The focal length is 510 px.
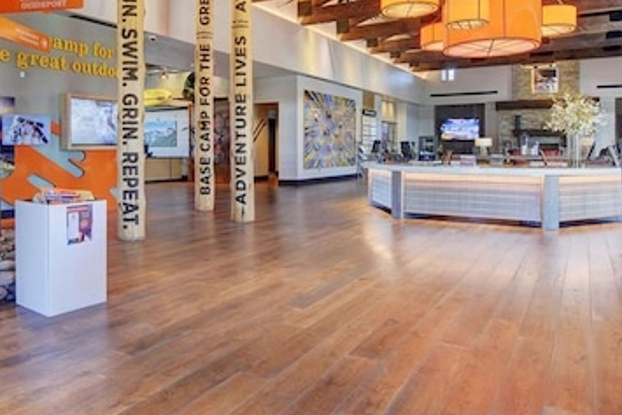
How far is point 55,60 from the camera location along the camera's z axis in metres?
6.83

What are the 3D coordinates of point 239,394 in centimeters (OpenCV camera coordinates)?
(-32, 78, 222)

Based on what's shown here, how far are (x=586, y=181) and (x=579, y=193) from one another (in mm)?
215

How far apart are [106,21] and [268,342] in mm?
6319

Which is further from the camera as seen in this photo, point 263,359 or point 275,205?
point 275,205

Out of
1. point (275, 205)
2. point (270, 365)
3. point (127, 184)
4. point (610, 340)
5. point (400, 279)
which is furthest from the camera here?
point (275, 205)

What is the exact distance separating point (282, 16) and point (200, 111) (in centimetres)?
527

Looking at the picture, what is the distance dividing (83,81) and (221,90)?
21.3 feet

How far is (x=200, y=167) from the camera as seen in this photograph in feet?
25.4

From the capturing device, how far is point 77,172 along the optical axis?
7.37 metres

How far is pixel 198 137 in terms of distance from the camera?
7.31 m

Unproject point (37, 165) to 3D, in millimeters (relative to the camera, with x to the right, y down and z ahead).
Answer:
(-3904, -595, 6853)

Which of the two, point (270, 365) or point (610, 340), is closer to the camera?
point (270, 365)

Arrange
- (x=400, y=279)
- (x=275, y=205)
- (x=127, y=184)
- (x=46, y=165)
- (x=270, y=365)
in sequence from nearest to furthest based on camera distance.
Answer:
(x=270, y=365), (x=400, y=279), (x=127, y=184), (x=46, y=165), (x=275, y=205)

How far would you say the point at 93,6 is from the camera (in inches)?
265

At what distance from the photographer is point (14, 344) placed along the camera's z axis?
2633mm

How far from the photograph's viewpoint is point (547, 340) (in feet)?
9.90

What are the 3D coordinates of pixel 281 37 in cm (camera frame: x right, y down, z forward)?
(-70, -385, 1124)

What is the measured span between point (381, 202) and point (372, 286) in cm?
459

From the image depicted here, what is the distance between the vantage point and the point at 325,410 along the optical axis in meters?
2.13

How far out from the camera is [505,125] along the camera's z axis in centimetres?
2048

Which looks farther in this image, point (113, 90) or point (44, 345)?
point (113, 90)

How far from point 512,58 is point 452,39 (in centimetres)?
1259
